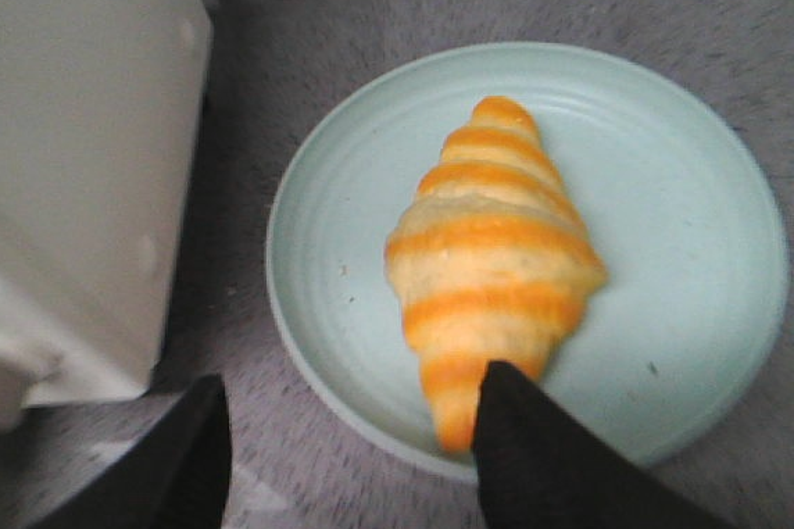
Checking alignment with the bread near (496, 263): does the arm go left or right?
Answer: Right
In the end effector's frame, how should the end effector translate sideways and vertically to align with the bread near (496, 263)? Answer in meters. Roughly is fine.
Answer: Right by 0.05 m, down by 0.03 m
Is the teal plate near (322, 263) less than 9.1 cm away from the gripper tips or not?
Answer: Nope
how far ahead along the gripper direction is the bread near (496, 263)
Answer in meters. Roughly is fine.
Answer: 0.13 m
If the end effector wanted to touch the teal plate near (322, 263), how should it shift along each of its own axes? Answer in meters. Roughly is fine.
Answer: Left by 0.01 m, down by 0.05 m, forward by 0.18 m
